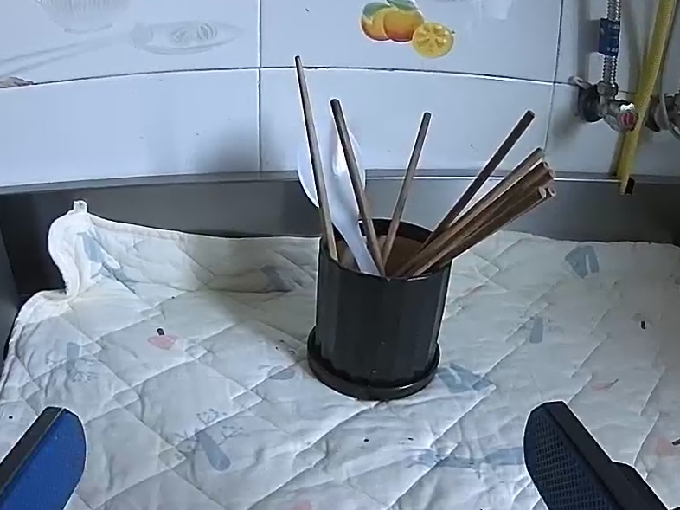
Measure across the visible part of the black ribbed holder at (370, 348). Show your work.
Actual size ≈ 9.6 cm
Opposite edges: (316, 318), (438, 333)
Size in the image = sqrt((438 - 316)^2 + (333 - 318)^2) = 123 px
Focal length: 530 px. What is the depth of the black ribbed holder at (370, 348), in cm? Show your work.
Distance from the camera = focal length * actual size / size in the image = 530 * 9.6 / 123 = 41.4 cm
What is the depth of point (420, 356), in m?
0.410
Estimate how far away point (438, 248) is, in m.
0.375
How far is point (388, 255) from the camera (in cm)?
44.9
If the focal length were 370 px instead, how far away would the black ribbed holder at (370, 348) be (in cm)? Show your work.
Distance from the camera = focal length * actual size / size in the image = 370 * 9.6 / 123 = 28.9 cm
